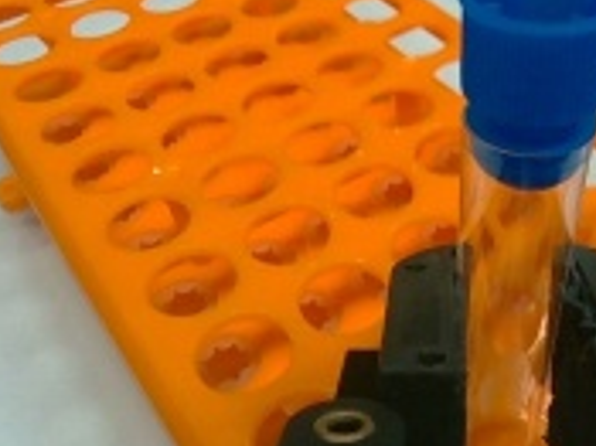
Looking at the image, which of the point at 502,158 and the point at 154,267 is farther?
the point at 154,267

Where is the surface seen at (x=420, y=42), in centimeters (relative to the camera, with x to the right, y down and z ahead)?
(3.8, -5.5, 23.0)

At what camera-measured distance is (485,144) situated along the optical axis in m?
0.06

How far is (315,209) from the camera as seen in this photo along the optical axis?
6.64 inches

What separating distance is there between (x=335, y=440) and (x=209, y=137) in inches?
5.33

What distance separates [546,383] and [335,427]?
31mm

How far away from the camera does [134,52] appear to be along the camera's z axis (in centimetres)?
23.2

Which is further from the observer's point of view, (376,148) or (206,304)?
(376,148)

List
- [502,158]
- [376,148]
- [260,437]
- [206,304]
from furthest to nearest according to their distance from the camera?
[376,148] > [206,304] > [260,437] > [502,158]

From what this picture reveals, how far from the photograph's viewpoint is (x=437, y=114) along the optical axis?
0.614 feet

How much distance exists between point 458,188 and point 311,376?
0.182ft

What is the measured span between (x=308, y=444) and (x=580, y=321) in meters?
0.04

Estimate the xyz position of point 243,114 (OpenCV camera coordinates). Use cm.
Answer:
(-1.3, -2.8, 19.9)

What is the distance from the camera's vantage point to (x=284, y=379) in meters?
0.14

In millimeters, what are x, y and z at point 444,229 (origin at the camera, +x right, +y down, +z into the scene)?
(32, 1, 160)

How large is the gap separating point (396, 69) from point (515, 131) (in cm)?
14.6

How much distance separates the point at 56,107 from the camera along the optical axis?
21.1 cm

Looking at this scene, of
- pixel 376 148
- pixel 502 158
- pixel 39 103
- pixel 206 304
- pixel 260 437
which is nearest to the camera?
pixel 502 158

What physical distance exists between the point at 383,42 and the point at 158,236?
0.283 feet

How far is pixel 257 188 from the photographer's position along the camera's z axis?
18.0 centimetres

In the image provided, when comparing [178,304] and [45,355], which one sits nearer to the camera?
[178,304]

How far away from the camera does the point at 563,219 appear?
0.225ft

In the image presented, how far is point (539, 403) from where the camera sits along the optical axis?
0.291ft
